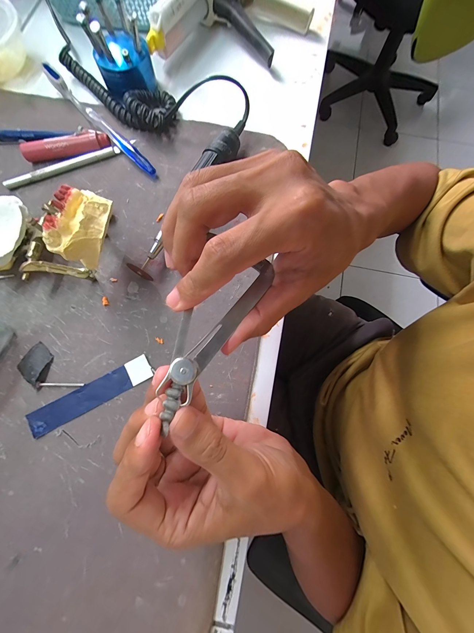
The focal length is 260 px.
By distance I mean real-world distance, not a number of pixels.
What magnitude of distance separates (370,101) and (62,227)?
1.602m

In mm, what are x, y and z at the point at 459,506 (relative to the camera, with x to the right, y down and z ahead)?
(157, 134, 181)

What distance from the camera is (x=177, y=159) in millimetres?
284

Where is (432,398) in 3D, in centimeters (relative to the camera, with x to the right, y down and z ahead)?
(18.4, 7.7, 24.2)

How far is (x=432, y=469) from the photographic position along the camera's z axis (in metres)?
0.212

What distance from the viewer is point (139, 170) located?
276 millimetres

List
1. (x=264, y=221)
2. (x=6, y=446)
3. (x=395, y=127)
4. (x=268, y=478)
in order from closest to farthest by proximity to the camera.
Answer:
(x=264, y=221) < (x=268, y=478) < (x=6, y=446) < (x=395, y=127)

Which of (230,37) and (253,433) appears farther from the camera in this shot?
(230,37)

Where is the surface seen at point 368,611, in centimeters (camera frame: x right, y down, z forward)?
(12.0, 26.8, 23.4)

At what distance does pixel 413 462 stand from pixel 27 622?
1.045ft

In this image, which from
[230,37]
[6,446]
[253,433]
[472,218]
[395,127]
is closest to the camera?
[253,433]

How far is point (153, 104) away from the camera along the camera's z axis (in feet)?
0.979

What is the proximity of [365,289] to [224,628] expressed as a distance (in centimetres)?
117.3

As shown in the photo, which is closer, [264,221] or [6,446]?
[264,221]

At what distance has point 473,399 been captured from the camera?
0.203 meters

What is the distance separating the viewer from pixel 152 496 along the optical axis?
13.2 centimetres

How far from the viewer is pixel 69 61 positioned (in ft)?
0.989

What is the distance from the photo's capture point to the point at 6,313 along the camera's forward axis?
0.767ft

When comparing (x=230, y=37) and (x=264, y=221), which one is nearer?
(x=264, y=221)

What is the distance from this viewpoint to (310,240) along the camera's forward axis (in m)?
0.123

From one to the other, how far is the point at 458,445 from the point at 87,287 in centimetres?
33.6

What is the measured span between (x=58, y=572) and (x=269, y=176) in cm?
29.4

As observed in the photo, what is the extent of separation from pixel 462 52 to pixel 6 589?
76.85 inches
